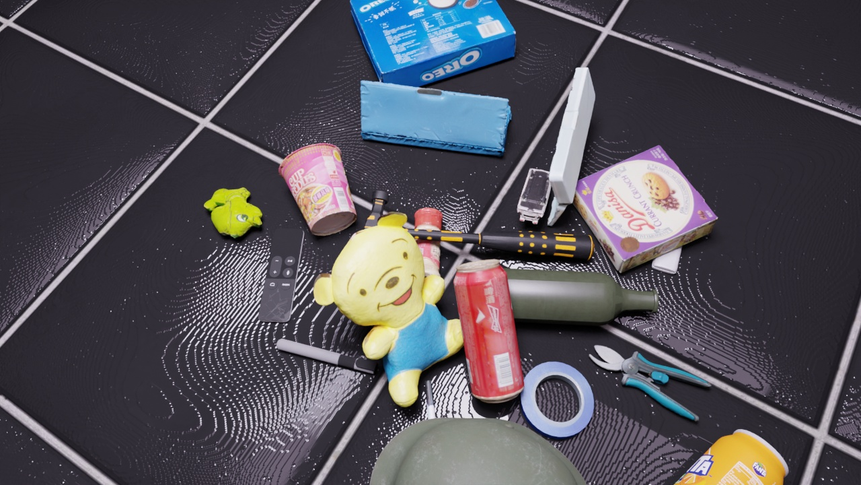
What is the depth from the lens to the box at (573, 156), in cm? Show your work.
Edges: (586, 67), (552, 225)
Physical size across the view ≈ 23.2 cm
Apparent size = √((586 − 552)² + (225 − 67)²) = 162 px
Focal length ≈ 620 px
Distance from the camera = focal length × physical size ÷ apparent size = 620 × 23.2 ÷ 162 = 88.8 cm
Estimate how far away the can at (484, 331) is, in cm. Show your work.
Edges: (478, 260), (501, 402)
Physical size across the view ≈ 17.8 cm
Apparent size = √((501 − 478)² + (402 − 260)²) = 144 px
Distance from the camera = focal length × physical size ÷ apparent size = 620 × 17.8 ÷ 144 = 76.6 cm
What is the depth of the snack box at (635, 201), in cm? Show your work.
Edges: (592, 233), (692, 185)
Physical size across the view ≈ 15.7 cm
Apparent size = √((692 − 592)² + (233 − 185)²) = 111 px
Distance from the camera = focal length × physical size ÷ apparent size = 620 × 15.7 ÷ 111 = 87.7 cm
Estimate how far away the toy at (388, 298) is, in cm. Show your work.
Edges: (353, 234), (448, 357)
Physical size across the view ≈ 19.6 cm
Apparent size = √((448 − 353)² + (357 − 234)²) = 155 px
Distance from the camera = focal length × physical size ÷ apparent size = 620 × 19.6 ÷ 155 = 78.4 cm
